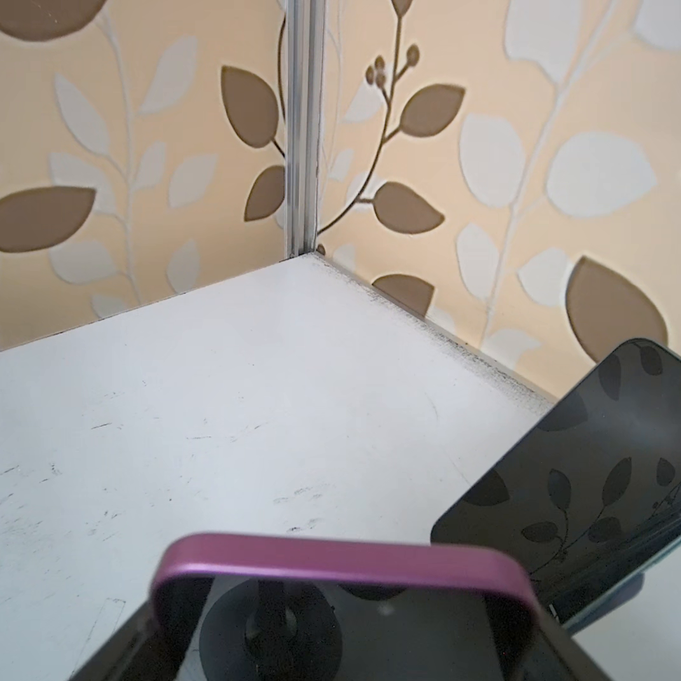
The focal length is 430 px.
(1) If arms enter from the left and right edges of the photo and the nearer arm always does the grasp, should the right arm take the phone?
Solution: Yes
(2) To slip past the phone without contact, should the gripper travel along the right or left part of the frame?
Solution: Left
